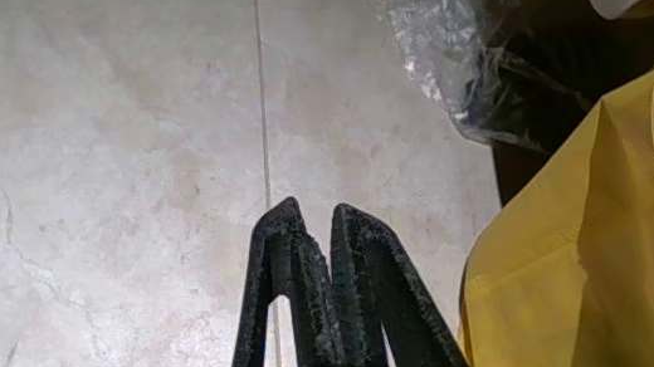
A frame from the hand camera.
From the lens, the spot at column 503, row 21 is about 79 centimetres away.
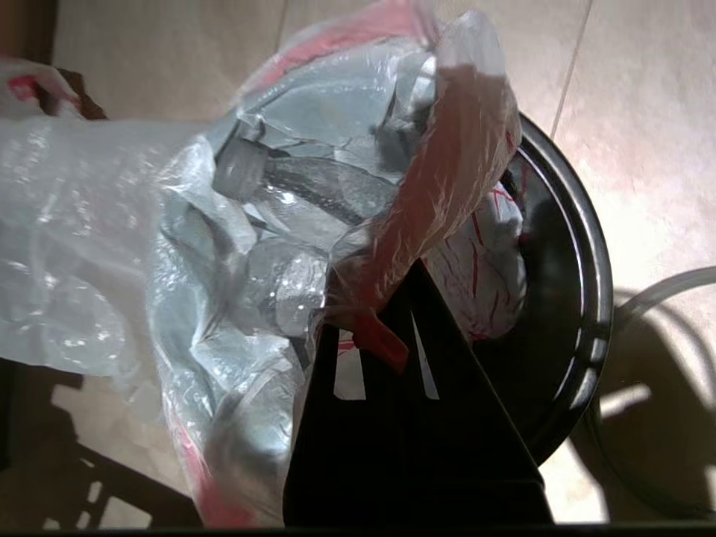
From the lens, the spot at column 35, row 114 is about 50 centimetres away.
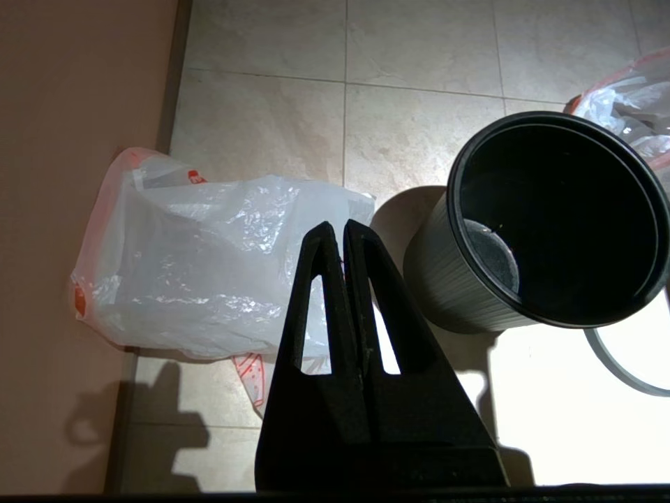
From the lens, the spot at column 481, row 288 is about 50 centimetres away.
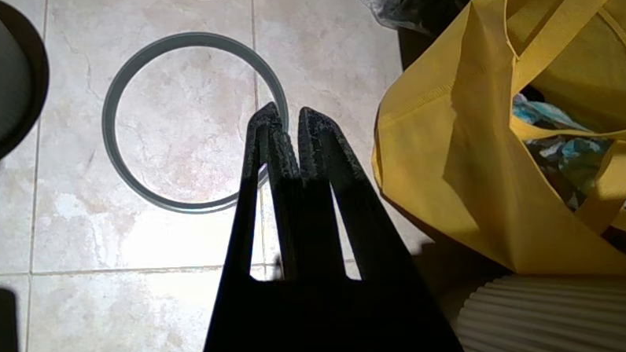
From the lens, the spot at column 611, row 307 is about 40 centimetres away.
